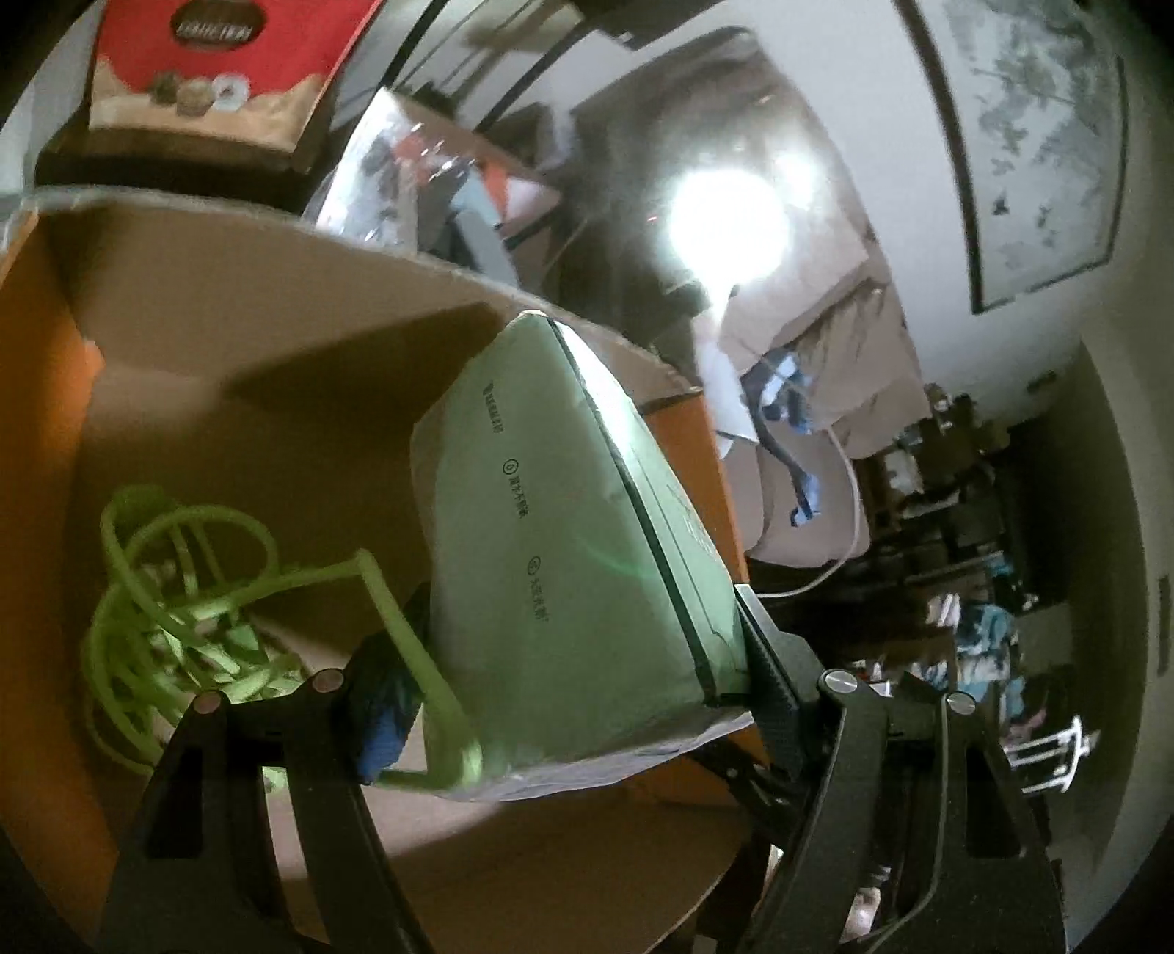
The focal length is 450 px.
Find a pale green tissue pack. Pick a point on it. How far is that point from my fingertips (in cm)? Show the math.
Where the fingertips would meet: pixel (581, 591), depth ≈ 13.1 cm
Pale green tissue pack: pixel (585, 634), depth ≈ 8.1 cm
Ahead = object depth - fingertip depth = 8.1 - 13.1 = -5.0 cm
Right of the fingertips ≈ 0.1 cm
Down from the fingertips ≈ -0.5 cm
Total distance = √(ahead² + right² + down²) = √((-5.0)² + 0.1² + (-0.5)²) = 5.0 cm
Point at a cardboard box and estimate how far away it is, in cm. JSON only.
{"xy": [250, 362], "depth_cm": 13.7}
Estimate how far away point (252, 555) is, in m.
0.137
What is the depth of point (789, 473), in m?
1.069
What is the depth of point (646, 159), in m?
0.636
